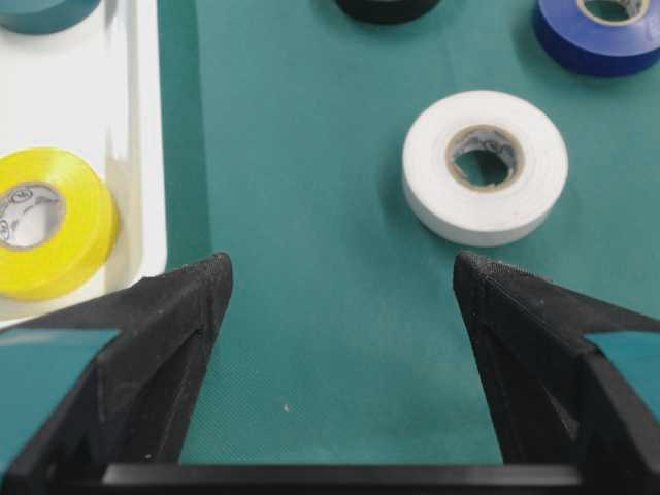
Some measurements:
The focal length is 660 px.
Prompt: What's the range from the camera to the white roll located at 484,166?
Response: 13.0 in

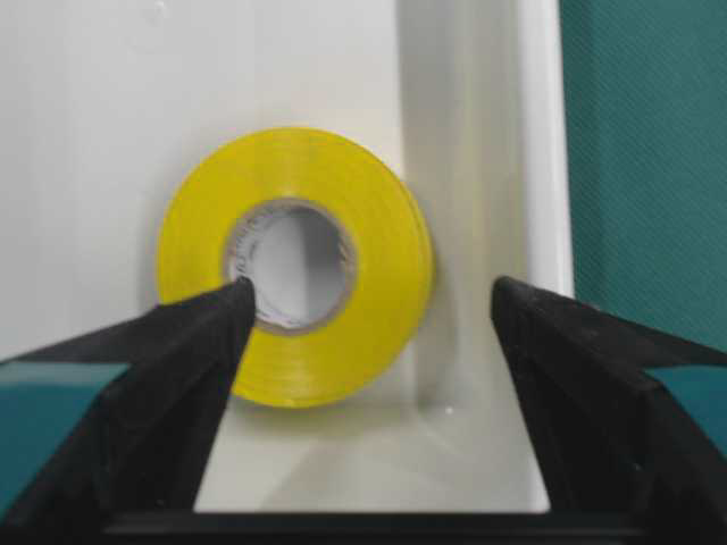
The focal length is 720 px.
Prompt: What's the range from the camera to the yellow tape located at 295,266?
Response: 8.0 in

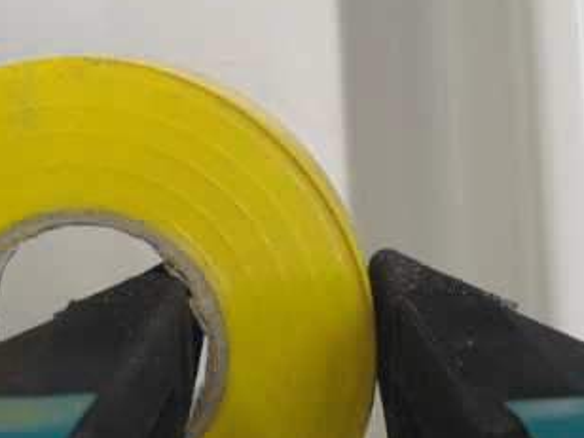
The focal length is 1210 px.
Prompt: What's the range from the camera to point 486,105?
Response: 7.4 in

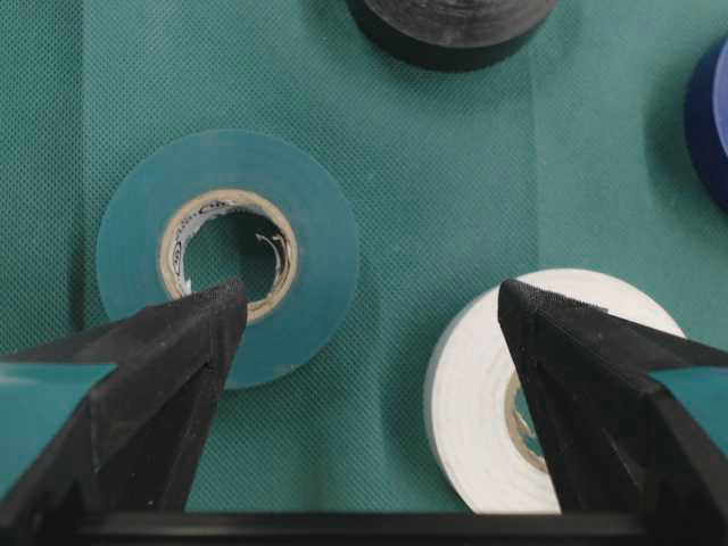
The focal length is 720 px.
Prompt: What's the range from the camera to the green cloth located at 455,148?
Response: 8.7 in

